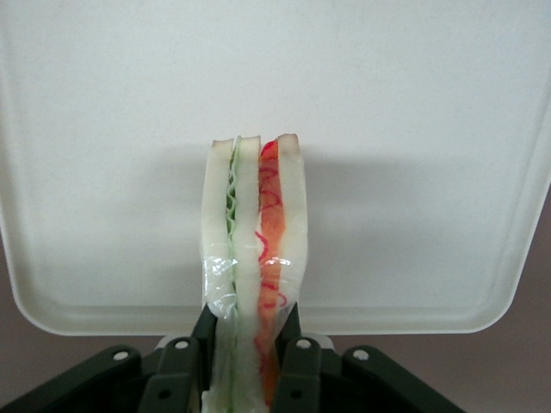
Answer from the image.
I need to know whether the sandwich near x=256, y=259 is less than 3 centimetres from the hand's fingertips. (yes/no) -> no
